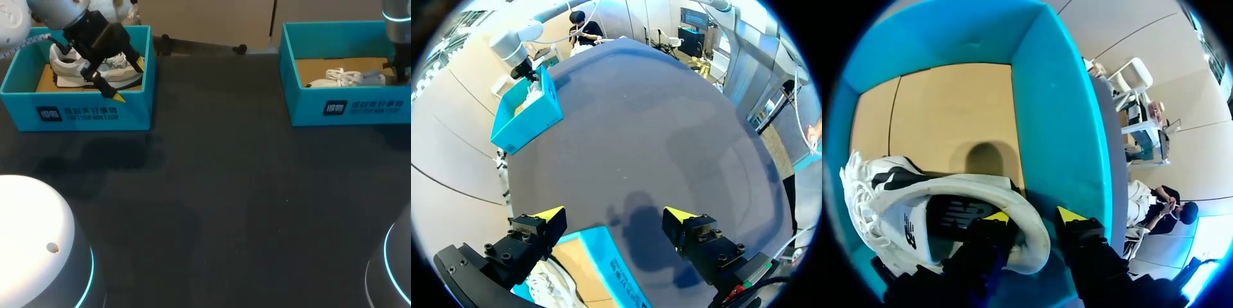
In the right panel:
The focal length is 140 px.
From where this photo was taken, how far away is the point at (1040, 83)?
124mm
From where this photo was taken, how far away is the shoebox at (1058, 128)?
111mm
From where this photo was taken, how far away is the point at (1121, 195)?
316mm
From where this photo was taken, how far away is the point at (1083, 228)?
71mm
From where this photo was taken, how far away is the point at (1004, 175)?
183mm
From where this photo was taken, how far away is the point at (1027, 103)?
158mm
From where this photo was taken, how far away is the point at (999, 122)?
186mm
